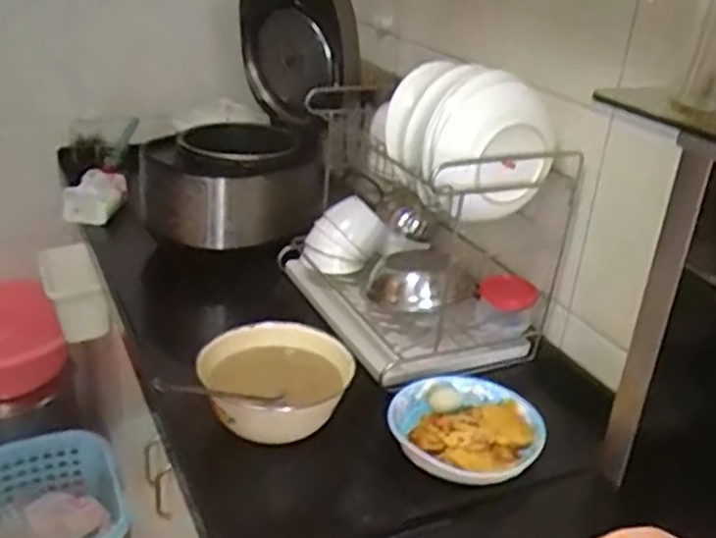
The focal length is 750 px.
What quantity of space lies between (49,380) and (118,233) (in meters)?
0.447

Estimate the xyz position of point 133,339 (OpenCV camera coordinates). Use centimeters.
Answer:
(-44.6, 14.0, 149.6)

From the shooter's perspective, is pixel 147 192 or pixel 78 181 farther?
pixel 78 181

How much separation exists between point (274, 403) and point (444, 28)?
979 millimetres

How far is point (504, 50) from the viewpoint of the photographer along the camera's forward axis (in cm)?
170.1

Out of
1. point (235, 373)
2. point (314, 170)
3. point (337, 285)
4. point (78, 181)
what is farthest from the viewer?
point (78, 181)

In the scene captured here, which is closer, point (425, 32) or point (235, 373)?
point (235, 373)

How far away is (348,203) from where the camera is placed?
1.258m

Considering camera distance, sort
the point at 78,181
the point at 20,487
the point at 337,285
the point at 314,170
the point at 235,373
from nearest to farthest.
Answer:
the point at 235,373 → the point at 337,285 → the point at 314,170 → the point at 78,181 → the point at 20,487

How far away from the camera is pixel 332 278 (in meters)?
1.279

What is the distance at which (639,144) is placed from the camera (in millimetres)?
1018

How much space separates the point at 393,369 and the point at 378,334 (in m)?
0.119

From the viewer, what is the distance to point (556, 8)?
1.689 meters

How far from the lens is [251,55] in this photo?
148.3 cm

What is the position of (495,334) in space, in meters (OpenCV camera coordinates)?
(0.205, 0.097, 1.116)

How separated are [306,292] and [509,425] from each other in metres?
0.503

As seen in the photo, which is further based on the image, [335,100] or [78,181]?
[78,181]

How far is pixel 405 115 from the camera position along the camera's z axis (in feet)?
3.511

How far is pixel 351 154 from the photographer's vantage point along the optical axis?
1562 mm

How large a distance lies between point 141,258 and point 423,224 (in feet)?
1.842

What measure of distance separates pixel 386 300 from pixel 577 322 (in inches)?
11.41

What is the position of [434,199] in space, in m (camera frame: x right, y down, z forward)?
(0.107, -0.097, 1.056)

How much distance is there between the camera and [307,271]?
51.94 inches
